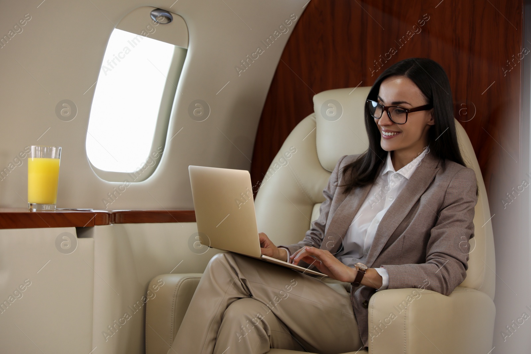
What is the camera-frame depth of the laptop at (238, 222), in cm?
107.9
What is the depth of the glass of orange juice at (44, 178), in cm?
127.1
